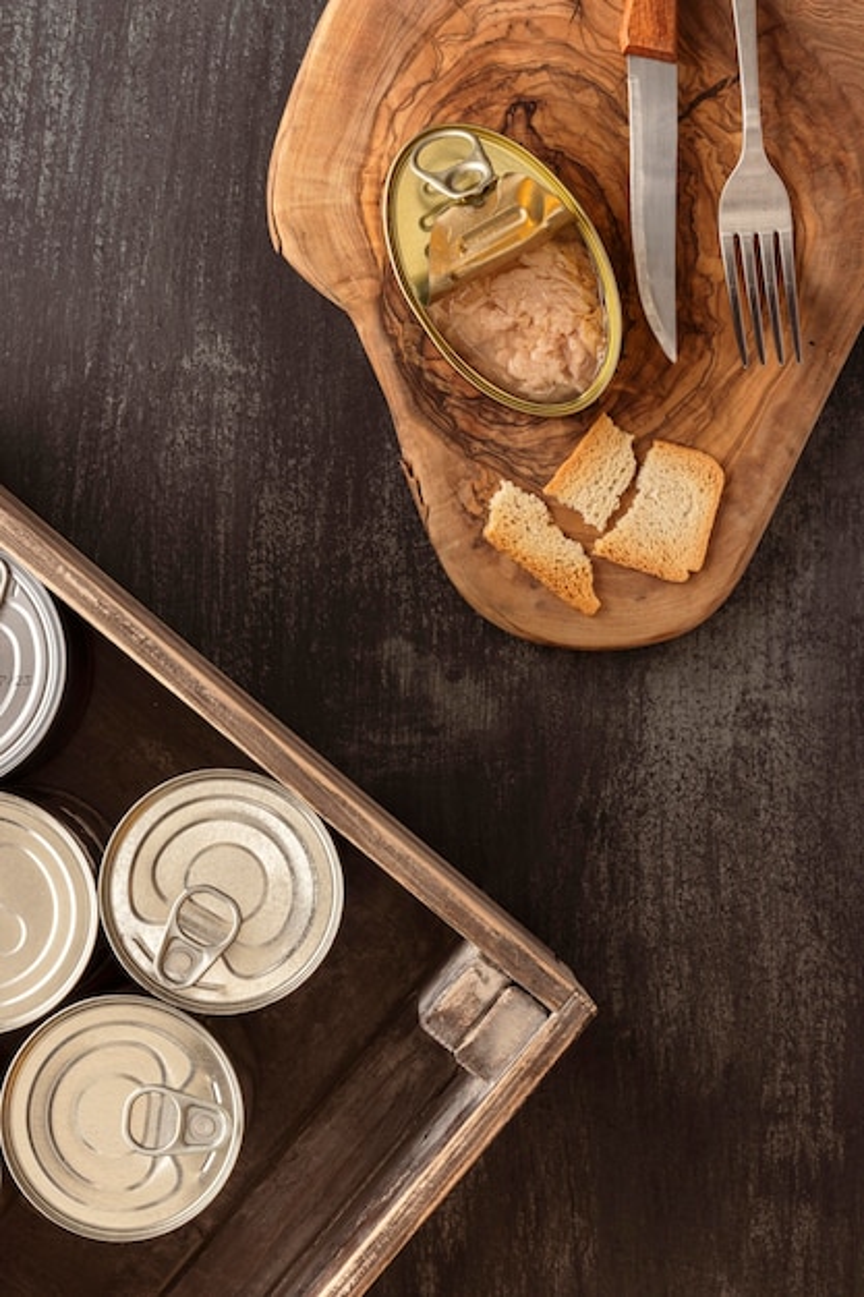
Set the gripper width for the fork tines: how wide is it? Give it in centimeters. I'd estimate 2.1cm.
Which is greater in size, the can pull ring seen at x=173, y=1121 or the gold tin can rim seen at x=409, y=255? The gold tin can rim.
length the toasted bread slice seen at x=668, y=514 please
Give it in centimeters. 4.5cm.
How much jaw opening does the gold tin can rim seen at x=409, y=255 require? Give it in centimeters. Somewhere near 6.5cm.
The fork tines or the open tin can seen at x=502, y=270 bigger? Probably the open tin can.
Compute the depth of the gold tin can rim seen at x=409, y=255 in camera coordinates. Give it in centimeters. About 66.3cm.
